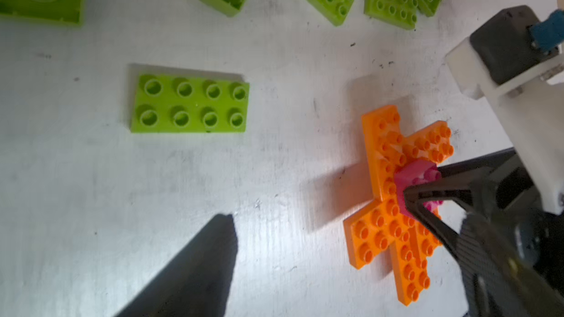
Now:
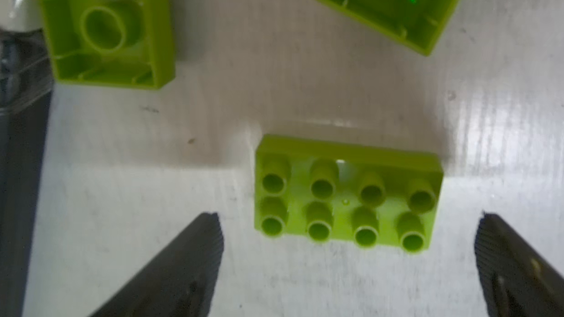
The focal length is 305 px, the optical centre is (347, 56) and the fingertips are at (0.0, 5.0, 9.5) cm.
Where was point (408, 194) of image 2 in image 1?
[233, 91]
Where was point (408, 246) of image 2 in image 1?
[235, 124]
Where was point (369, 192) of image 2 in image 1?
[213, 92]
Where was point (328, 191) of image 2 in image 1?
[189, 92]
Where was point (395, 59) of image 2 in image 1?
[222, 28]
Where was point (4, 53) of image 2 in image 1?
out of view
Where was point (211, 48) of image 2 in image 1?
[105, 17]
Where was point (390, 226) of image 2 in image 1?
[223, 116]
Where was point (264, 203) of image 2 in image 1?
[141, 107]
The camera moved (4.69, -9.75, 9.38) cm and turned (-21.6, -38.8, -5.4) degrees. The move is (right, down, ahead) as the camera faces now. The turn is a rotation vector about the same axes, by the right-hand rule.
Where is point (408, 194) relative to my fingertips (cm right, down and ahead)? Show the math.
Match in image 1: (233, 91)
Lens distortion: small
Corrected for the turn = (233, 91) rotated by (21.6, 38.8, 5.4) degrees = (453, -31)
Disparity in y = -31 - 194 = -225 px
Pixels from centre = -31 - 56 = -87 px
Depth = (focal length * move down - pixels from centre * move ahead) / disparity = (305 * (-9.75) - (-87) * 9.38) / (-225) = (-2973.75 - (-816.06)) / (-225) = -2157.69 / (-225) = 9.6 cm
Right of the camera ~ 1.9 cm
Down from the camera ~ 4.0 cm
From the fingertips = (right, down, depth) - fingertips = (1.9, 4.0, 9.6) - (0.0, 5.0, 9.5) = (1.9, -1.0, 0.1) cm
Between the fingers? yes
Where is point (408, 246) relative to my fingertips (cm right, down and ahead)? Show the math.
Match in image 1: (235, 124)
Lens distortion: small
Corrected for the turn = (235, 124) rotated by (21.6, 38.8, 5.4) degrees = (452, 2)
Disparity in y = 2 - 246 = -244 px
Pixels from centre = 2 - 56 = -54 px
Depth = (focal length * move down - pixels from centre * move ahead) / disparity = (305 * (-9.75) - (-54) * 9.38) / (-244) = (-2973.75 - (-506.52)) / (-244) = -2467.23 / (-244) = 10.1 cm
Right of the camera ~ 2.0 cm
Down from the camera ~ 5.9 cm
From the fingertips = (right, down, depth) - fingertips = (2.0, 5.9, 10.1) - (0.0, 5.0, 9.5) = (2.0, 0.9, 0.6) cm
Between the fingers? maybe
